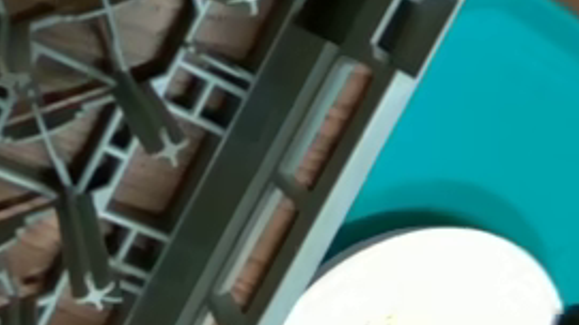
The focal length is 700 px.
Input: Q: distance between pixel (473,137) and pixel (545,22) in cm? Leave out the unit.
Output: 6.8
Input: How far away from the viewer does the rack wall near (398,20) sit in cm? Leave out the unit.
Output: 24.0
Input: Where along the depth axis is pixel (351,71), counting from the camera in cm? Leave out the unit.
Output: 25.6
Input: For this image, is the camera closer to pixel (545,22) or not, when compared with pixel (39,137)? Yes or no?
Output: No.
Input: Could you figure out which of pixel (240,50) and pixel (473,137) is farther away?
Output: pixel (473,137)
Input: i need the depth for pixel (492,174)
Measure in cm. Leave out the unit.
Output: 37.8
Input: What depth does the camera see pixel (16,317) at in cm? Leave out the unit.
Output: 28.2
